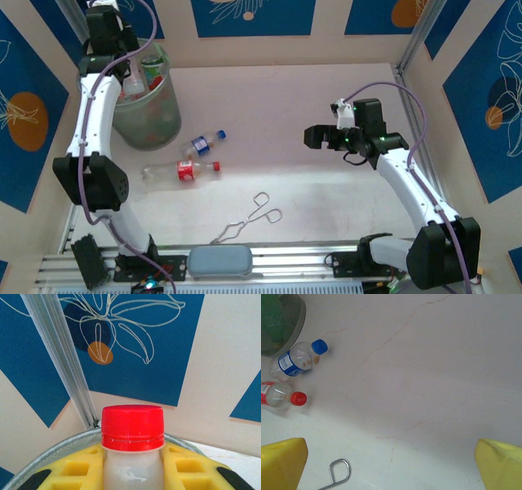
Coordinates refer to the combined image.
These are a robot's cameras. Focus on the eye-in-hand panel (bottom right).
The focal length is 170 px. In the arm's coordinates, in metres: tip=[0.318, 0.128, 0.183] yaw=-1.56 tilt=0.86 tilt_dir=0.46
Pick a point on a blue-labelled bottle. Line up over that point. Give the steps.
Blue-labelled bottle: at (291, 362)
Spot straight below the gripper: (444, 439)
Gap right in the image: about -0.300 m
Gap up in the image: about 0.158 m
Image right, in the arm's axes = (cos(yaw), sin(yaw)) = (cos(-1.56), sin(-1.56)) = (0.011, -1.000)
Image up, in the arm's axes = (-sin(yaw), cos(yaw)) = (1.000, 0.011)
Move = gap right * image right + gap up * image up = -0.300 * (0.011, -1.000) + 0.158 * (1.000, 0.011) = (0.155, 0.302) m
Target = tip + move = (0.318, 0.128) + (0.155, 0.302) = (0.473, 0.430) m
Length of the move = sqrt(0.155^2 + 0.302^2) = 0.339 m
Lined up before the move (within 0.02 m)? 0.339 >= 0.02, so no
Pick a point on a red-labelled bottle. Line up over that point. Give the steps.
Red-labelled bottle: at (271, 394)
Spot straight below the gripper: (444, 439)
Gap right in the image: about -0.353 m
Gap up in the image: about 0.091 m
Image right, in the arm's axes = (cos(yaw), sin(yaw)) = (cos(-1.56), sin(-1.56)) = (0.011, -1.000)
Image up, in the arm's axes = (-sin(yaw), cos(yaw)) = (1.000, 0.011)
Move = gap right * image right + gap up * image up = -0.353 * (0.011, -1.000) + 0.091 * (1.000, 0.011) = (0.087, 0.354) m
Target = tip + move = (0.318, 0.128) + (0.087, 0.354) = (0.405, 0.482) m
Length of the move = sqrt(0.087^2 + 0.354^2) = 0.365 m
Lined up before the move (within 0.02 m)? 0.365 >= 0.02, so no
